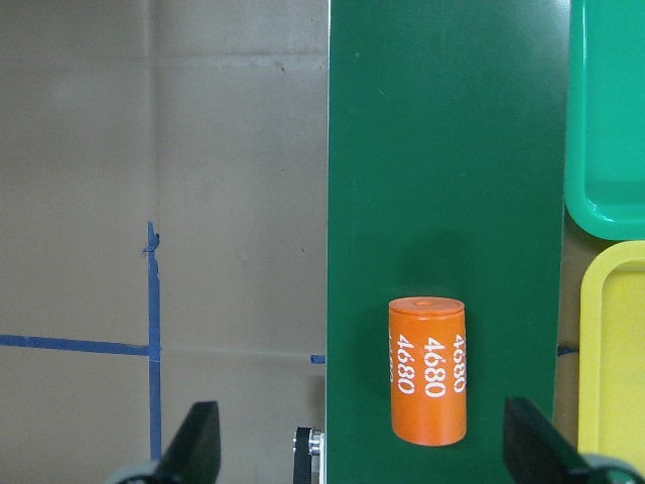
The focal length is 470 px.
tool tip to the yellow tray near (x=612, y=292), distance please
Around 28.4 centimeters
